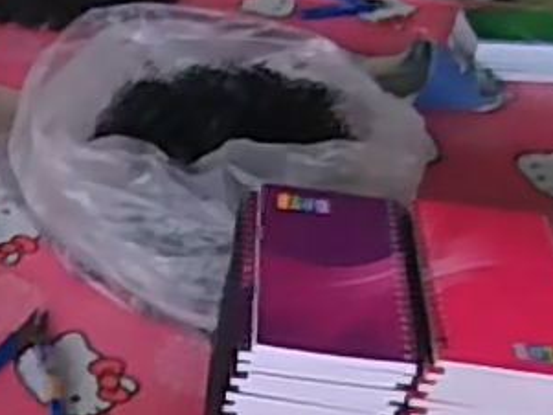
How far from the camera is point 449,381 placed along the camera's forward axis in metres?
0.547

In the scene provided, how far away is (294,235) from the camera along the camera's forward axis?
1.911ft

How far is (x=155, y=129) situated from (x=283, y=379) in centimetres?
35.8

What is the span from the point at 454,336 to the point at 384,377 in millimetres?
46

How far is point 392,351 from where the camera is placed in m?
0.524

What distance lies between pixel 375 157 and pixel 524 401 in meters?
0.251

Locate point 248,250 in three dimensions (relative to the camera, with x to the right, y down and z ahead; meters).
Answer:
(-0.016, 0.024, 0.573)

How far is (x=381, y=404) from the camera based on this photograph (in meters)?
0.543

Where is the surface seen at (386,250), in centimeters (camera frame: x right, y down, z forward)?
(6.0, 2.4, 58.6)

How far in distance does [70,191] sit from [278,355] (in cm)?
29.3

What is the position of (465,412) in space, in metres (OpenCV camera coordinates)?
(0.100, 0.110, 0.568)

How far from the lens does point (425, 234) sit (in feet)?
1.997

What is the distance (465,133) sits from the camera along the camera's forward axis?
1.103m

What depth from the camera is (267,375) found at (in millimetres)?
533

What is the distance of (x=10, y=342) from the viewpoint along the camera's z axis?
0.759 metres

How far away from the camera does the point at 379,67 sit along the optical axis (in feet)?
3.797
